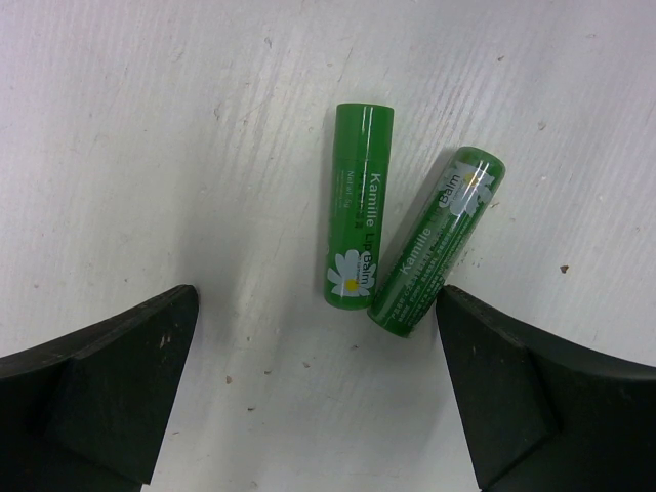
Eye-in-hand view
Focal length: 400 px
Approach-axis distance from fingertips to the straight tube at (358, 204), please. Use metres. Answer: 0.011
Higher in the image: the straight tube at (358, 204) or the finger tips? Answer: the straight tube at (358, 204)
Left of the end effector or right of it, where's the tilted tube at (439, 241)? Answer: right
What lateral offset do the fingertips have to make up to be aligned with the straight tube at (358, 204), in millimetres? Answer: right by 15
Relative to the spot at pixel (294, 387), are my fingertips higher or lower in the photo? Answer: higher
